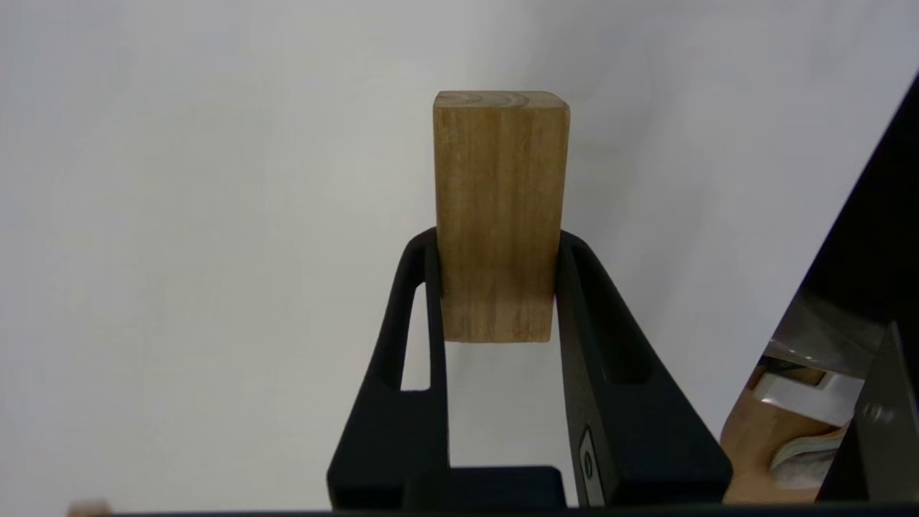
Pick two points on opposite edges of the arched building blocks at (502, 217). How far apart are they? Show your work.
True size ~ 2.8 cm
Opposite edges: (436, 217), (561, 217)
Apparent size = 561 - 436 = 125 px
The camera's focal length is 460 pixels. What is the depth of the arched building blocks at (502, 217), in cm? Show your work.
Distance from the camera = focal length * true size / apparent size = 460 * 2.8 / 125 = 10.3 cm
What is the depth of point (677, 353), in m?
0.24
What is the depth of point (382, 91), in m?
0.20
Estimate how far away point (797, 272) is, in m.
0.22
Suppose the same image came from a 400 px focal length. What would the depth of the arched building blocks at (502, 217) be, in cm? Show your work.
Distance from the camera = focal length * true size / apparent size = 400 * 2.8 / 125 = 9.0 cm
